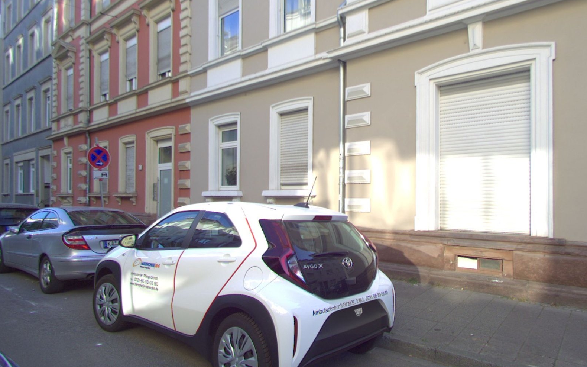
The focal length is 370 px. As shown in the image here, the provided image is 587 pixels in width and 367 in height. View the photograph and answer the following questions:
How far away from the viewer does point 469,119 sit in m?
5.97

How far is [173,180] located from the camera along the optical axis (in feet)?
38.1

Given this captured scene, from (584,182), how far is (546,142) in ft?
2.30

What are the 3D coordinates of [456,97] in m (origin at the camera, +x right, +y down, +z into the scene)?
(2.74, -1.39, 6.13)

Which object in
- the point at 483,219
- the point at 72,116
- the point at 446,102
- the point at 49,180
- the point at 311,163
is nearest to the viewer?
the point at 483,219

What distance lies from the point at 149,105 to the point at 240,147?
493cm

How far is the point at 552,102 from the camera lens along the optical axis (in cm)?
501

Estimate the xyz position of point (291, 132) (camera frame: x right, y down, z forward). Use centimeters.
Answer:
(-5, -117, 870)

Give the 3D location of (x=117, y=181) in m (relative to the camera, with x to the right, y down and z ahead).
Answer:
(-6.59, -0.06, 14.19)

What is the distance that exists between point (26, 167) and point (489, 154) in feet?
79.6

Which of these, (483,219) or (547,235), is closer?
(547,235)

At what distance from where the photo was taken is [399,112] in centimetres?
650

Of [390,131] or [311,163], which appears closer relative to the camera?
[390,131]

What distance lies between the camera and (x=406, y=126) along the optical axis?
643 cm

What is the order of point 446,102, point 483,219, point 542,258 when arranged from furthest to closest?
1. point 446,102
2. point 483,219
3. point 542,258

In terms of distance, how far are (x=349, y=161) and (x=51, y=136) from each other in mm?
16342

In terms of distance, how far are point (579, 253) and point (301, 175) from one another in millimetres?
5301

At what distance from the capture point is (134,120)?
43.7ft

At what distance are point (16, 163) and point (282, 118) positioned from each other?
2176 cm

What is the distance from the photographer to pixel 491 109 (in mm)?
5758

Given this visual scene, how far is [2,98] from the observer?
25.7m

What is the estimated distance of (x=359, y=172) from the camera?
698cm

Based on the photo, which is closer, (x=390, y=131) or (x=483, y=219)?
(x=483, y=219)
